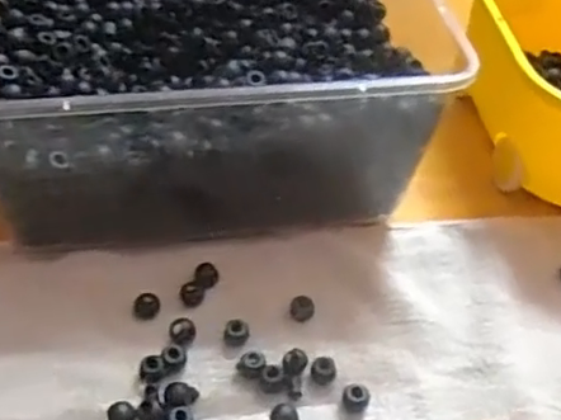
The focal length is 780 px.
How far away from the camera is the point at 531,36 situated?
0.69m

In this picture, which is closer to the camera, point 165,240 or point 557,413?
point 557,413

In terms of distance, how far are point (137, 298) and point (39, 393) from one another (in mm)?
78

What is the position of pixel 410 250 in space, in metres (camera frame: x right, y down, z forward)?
(0.088, 0.027, 0.529)

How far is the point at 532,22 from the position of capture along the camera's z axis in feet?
2.24

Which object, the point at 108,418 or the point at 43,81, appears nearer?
the point at 108,418

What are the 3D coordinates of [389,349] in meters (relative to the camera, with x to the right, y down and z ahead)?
(0.066, 0.085, 0.474)

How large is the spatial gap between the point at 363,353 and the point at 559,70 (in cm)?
32.7

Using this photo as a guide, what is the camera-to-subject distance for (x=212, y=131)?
18.27 inches

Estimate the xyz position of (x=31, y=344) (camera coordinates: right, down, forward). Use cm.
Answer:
(-14.6, 7.9, 45.9)

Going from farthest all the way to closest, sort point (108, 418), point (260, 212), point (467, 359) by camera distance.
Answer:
point (260, 212), point (467, 359), point (108, 418)

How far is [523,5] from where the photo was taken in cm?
67.9

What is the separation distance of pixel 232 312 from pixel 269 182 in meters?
0.09

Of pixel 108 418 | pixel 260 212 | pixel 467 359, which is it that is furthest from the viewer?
pixel 260 212

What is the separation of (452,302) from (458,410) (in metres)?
0.08

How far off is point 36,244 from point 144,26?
0.19m

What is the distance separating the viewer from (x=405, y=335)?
1.583ft

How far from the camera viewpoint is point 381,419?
440 millimetres

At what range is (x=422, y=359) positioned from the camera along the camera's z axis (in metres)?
0.47

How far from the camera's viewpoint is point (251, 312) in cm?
48.3

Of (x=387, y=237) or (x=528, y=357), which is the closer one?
(x=528, y=357)

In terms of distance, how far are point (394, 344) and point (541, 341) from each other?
9.0 centimetres

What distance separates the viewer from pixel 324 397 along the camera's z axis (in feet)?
1.47
